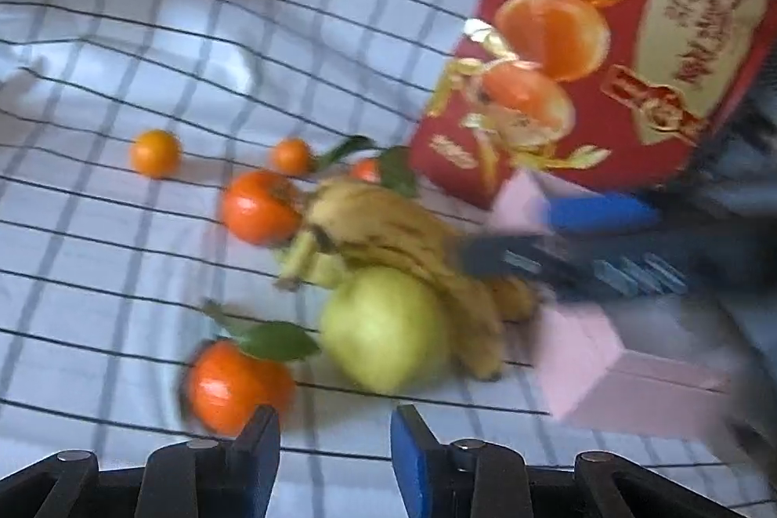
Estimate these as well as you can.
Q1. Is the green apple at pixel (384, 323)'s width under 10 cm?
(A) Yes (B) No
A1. (A)

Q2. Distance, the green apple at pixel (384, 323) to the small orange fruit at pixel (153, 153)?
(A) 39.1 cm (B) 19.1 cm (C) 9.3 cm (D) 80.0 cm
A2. (B)

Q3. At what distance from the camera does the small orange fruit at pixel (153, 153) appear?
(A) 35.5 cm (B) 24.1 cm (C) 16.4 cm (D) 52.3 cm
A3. (A)

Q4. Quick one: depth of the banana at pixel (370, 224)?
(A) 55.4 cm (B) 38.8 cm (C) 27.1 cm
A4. (C)

